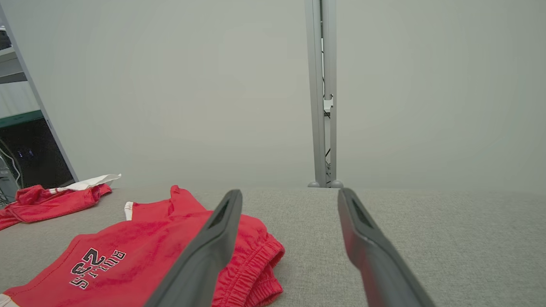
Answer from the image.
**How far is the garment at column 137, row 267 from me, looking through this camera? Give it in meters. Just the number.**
0.261

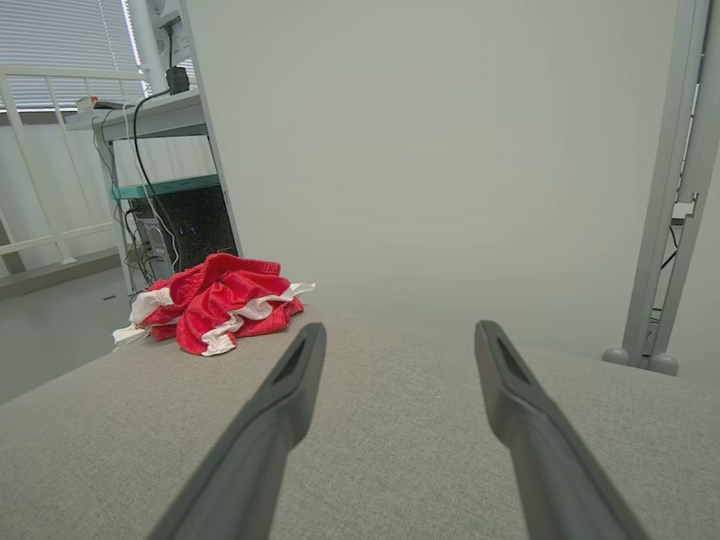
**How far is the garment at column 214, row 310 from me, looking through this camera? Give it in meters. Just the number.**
0.488

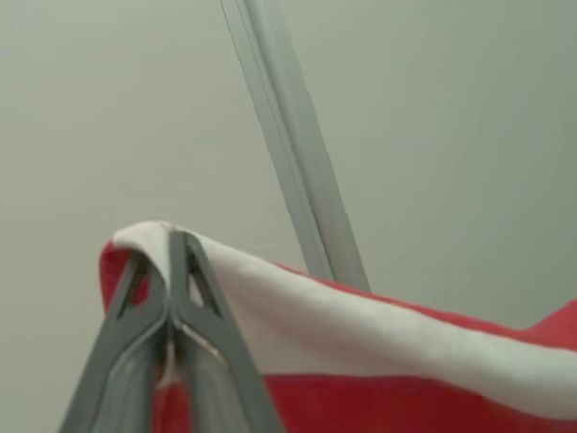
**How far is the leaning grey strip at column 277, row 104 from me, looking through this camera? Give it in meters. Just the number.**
0.539

